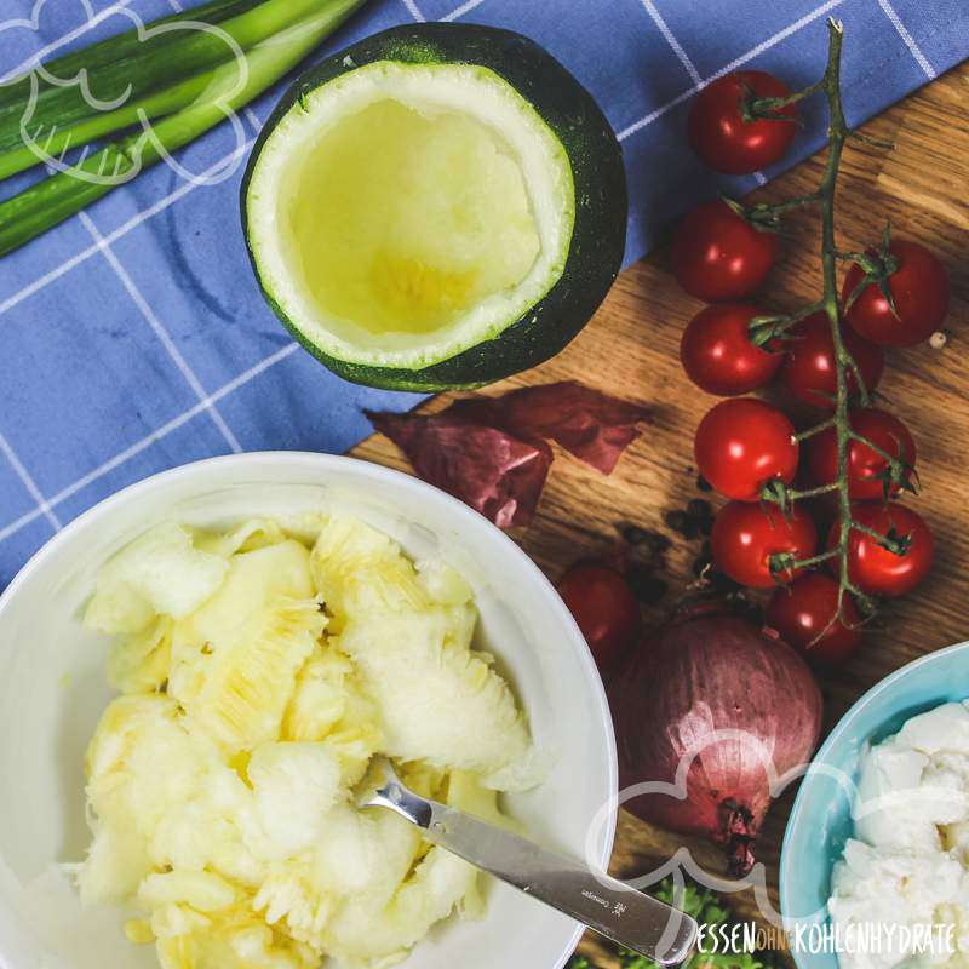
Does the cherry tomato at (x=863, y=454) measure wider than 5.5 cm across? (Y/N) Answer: N.
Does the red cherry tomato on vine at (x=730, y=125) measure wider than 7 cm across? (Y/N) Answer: N.
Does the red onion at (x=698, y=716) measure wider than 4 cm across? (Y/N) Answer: Y.
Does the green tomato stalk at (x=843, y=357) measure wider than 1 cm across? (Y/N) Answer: Y.
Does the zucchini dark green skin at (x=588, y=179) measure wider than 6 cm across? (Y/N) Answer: Y.
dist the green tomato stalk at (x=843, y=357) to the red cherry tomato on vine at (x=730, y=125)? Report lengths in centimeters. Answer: Roughly 7.8 cm.
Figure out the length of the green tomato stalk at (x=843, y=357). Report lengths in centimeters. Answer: Roughly 17.2 cm.
